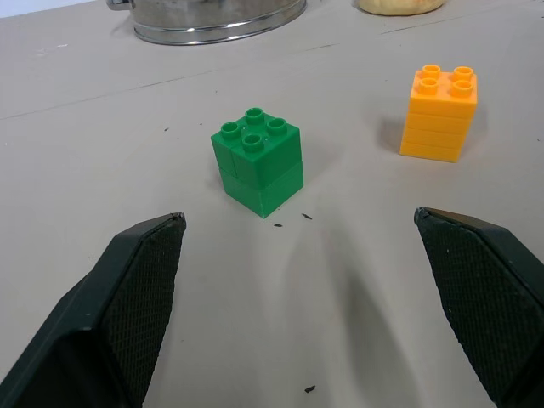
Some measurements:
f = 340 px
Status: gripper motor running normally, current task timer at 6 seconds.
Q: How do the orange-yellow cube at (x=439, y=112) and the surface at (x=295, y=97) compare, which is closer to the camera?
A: The orange-yellow cube at (x=439, y=112).
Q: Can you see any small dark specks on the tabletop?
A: Yes, there are a few.
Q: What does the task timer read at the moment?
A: 6 seconds
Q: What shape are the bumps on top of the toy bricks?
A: They are short, round cylinders.
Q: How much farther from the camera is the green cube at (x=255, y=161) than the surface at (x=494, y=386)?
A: ~71 millimetres.
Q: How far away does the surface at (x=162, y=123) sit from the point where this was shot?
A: ~231 millimetres.
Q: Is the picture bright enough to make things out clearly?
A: Yes, the scene is evenly lit and the objects on the table are easy to make out.
